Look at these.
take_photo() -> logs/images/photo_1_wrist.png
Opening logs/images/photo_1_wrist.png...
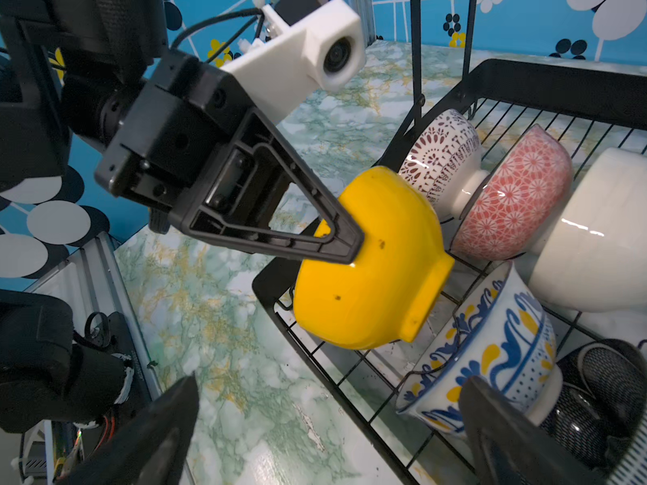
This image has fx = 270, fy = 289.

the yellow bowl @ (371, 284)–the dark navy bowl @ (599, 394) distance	18 centimeters
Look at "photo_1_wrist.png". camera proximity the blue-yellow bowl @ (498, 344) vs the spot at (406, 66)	the blue-yellow bowl @ (498, 344)
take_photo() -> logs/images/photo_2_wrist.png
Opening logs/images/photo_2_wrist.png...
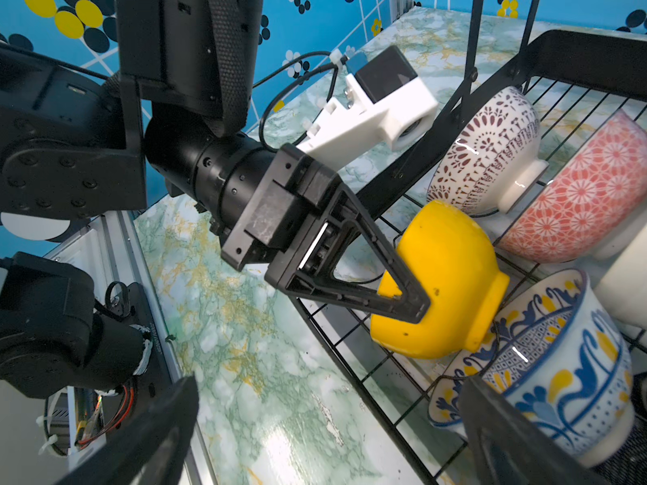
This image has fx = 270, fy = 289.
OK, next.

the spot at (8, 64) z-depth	13 centimeters
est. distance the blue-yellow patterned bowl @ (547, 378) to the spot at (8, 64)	28 centimeters
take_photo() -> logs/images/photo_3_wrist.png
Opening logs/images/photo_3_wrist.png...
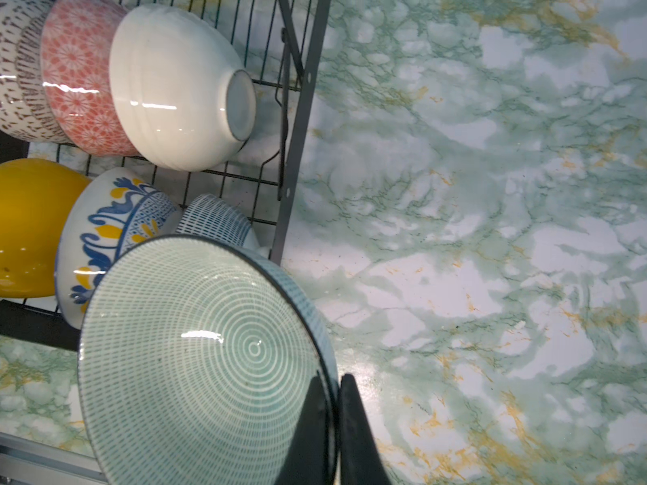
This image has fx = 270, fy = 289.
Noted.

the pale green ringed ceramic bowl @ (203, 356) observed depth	14 centimeters
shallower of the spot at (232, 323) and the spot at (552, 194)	the spot at (232, 323)
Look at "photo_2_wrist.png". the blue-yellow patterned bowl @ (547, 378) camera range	12 centimeters
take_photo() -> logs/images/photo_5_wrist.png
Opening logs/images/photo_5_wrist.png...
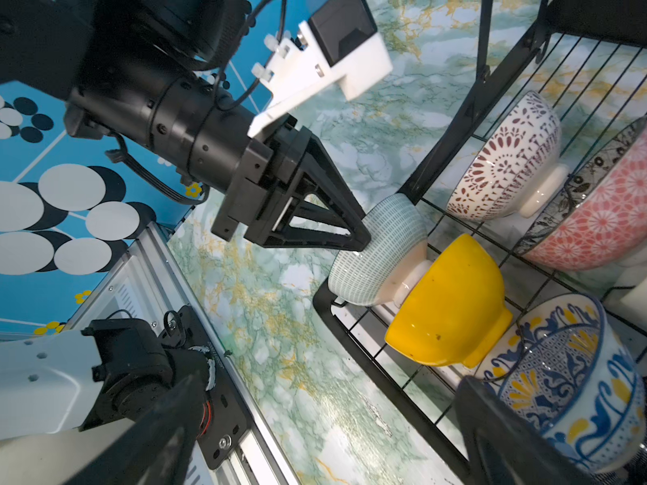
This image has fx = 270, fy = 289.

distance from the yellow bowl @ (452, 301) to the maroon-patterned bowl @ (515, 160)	11 centimeters
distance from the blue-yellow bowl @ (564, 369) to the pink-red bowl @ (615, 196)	12 centimeters
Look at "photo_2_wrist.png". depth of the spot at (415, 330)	17 centimeters
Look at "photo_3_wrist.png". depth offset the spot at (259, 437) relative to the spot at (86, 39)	-5 centimeters
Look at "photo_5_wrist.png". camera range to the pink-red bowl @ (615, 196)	17 centimeters
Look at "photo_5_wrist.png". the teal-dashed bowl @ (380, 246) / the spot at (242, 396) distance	26 centimeters
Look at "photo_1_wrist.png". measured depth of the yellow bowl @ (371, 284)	13 centimeters
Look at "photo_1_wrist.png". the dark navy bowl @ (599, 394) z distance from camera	18 centimeters
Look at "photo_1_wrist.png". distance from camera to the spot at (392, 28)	63 centimeters
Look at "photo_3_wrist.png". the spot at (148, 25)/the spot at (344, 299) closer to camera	the spot at (148, 25)
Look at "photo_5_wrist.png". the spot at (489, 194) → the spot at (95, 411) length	38 centimeters
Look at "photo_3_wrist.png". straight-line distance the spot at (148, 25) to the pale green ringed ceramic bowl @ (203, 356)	20 centimeters
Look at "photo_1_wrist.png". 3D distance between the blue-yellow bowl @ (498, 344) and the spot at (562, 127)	36 centimeters
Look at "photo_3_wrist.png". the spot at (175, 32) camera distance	18 centimeters
